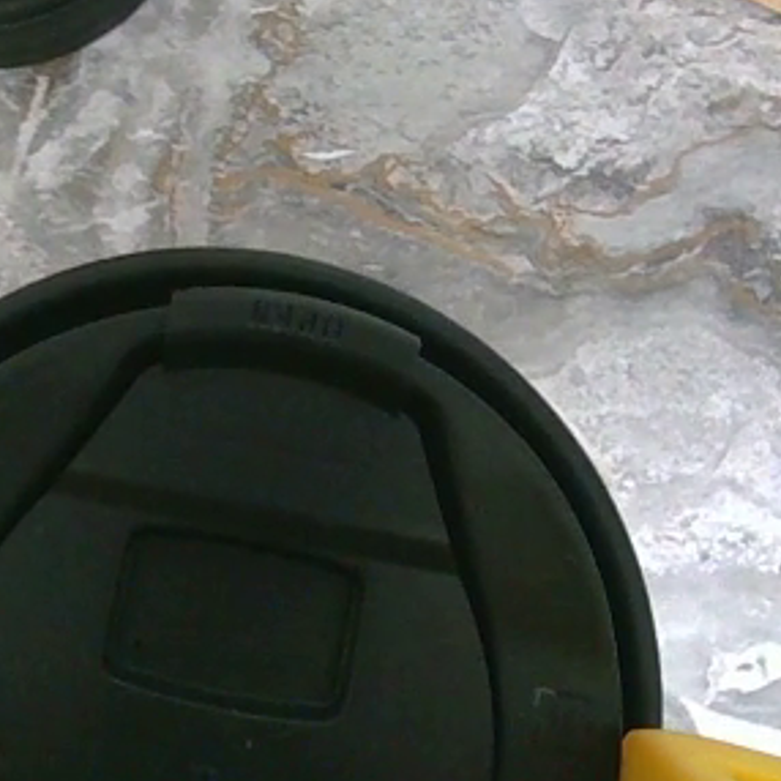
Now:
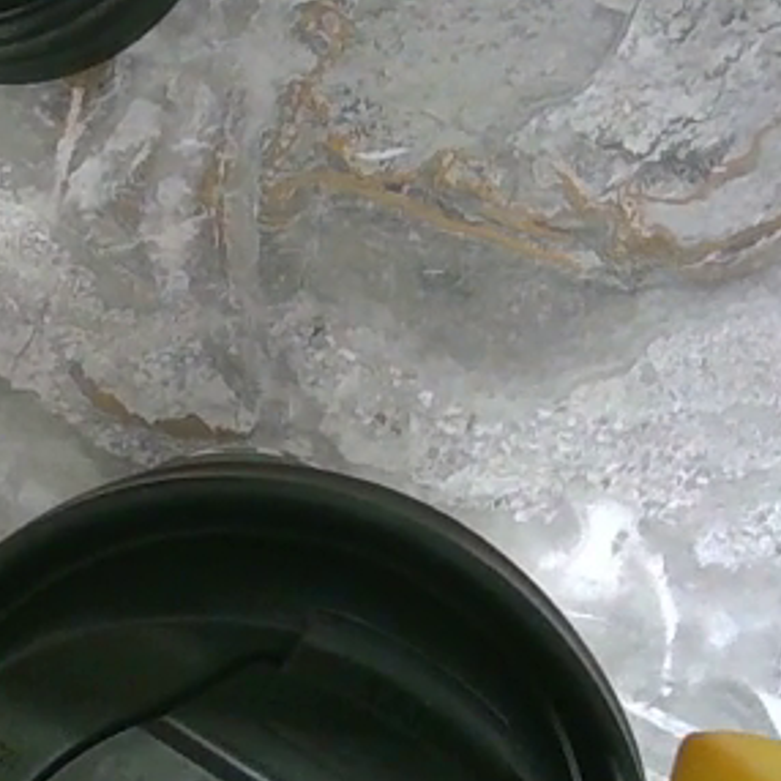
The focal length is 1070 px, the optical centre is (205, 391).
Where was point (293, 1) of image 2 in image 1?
[251, 11]
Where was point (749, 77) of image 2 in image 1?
[668, 106]
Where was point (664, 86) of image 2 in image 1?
[591, 108]
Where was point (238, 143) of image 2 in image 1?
[193, 136]
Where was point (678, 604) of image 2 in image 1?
hidden
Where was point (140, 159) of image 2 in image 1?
[98, 146]
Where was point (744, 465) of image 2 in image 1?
[668, 470]
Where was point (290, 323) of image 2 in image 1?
hidden
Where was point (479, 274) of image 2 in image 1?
[417, 272]
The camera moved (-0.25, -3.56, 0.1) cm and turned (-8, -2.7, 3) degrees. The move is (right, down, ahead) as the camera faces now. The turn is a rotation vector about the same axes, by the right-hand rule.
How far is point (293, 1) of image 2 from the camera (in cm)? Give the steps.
Same point in image 1: (251, 11)
Lens distortion: small
Corrected for the turn = (251, 11) rotated by (8, 2.7, -3) degrees = (281, -172)
Parallax in y = -172 - 1 = -173 px
Pixels from centre = -172 - 391 = -563 px
Depth = (focal length * move down - pixels from centre * move ahead) / parallax = (1070 * (-3.56) - (-563) * 0.1) / (-173) = (-3809.2 - (-56.3)) / (-173) = -3752.9 / (-173) = 21.7 cm
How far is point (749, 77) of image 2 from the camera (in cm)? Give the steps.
Same point in image 1: (668, 106)
Lens distortion: small
Corrected for the turn = (668, 106) rotated by (8, 2.7, -3) degrees = (734, -97)
Parallax in y = -97 - 77 = -174 px
Pixels from centre = -97 - 391 = -488 px
Depth = (focal length * move down - pixels from centre * move ahead) / parallax = (1070 * (-3.56) - (-488) * 0.1) / (-174) = (-3809.2 - (-48.8)) / (-174) = -3760.4 / (-174) = 21.6 cm
